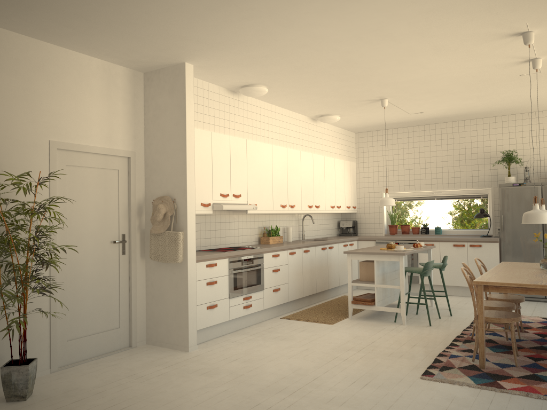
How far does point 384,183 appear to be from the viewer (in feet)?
28.7

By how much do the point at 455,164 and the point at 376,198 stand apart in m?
1.53

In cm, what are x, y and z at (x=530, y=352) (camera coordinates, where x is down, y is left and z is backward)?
(141, -241, -445)

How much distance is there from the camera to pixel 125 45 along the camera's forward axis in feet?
14.0

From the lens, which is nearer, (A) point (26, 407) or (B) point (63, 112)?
(A) point (26, 407)

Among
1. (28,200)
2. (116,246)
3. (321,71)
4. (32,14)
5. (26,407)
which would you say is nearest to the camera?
(26,407)

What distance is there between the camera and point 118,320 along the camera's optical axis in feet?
15.7

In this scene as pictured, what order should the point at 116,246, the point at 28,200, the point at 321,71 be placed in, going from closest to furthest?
the point at 28,200, the point at 116,246, the point at 321,71

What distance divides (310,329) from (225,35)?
337cm

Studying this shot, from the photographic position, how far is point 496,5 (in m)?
3.59

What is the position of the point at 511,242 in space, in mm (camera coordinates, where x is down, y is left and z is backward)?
(620, -3584, -7134)

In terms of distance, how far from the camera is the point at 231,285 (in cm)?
534

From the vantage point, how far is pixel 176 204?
15.7 feet

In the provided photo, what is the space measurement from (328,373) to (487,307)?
1.77 meters

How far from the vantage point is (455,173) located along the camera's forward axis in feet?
26.5

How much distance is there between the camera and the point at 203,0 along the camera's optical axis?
3425mm

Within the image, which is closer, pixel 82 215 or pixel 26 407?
pixel 26 407

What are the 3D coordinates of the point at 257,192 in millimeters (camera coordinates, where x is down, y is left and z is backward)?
(-113, 215, -6253)

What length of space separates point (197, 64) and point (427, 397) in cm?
369

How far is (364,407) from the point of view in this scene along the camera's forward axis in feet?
10.7

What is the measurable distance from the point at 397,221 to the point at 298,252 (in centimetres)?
291

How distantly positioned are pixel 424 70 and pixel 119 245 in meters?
3.74

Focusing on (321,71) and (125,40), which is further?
(321,71)
